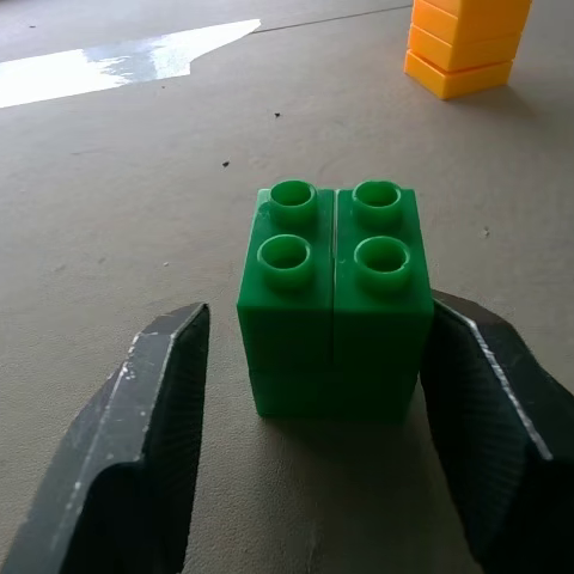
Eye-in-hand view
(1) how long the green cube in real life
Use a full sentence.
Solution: At full length, the green cube measures close to 0.048 m.
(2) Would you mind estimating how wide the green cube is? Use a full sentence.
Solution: From the image, the width of the green cube is estimated at 0.033 m.
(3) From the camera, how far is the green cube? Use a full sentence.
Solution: The z-distance from the camera to the green cube is 0.081 m.
